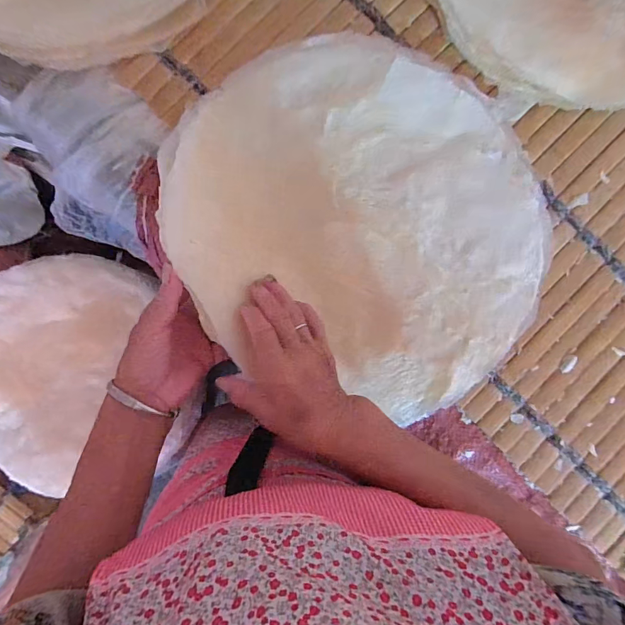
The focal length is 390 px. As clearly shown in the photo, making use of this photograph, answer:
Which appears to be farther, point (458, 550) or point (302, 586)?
point (458, 550)

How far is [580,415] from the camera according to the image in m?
0.416

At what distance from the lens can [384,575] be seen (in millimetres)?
192

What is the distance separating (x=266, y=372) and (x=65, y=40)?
1.326 ft

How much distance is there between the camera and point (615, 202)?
1.430 ft

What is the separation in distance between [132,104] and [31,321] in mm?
396

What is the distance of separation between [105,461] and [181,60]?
1.288 feet

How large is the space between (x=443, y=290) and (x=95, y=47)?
43.6 centimetres

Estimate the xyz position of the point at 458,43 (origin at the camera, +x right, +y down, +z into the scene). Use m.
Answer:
(0.146, -0.269, 0.411)

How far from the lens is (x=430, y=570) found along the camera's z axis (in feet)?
0.685

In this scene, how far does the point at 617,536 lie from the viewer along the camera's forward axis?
406mm

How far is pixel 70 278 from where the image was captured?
0.586 m

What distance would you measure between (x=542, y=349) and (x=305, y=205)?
0.950ft

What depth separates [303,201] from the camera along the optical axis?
0.391 m

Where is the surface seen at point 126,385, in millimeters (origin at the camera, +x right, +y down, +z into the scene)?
(-144, 57, 291)

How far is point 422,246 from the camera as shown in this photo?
40.5 centimetres

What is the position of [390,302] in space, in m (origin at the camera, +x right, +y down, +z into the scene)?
(0.079, -0.008, 0.395)

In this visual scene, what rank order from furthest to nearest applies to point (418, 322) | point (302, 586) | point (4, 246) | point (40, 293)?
point (4, 246)
point (40, 293)
point (418, 322)
point (302, 586)

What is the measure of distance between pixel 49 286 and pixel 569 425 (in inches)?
28.50

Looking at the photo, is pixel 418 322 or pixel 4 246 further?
pixel 4 246

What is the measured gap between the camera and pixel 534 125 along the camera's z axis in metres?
0.435

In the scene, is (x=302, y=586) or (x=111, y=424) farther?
(x=111, y=424)

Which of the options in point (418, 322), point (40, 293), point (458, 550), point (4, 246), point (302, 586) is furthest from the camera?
point (4, 246)
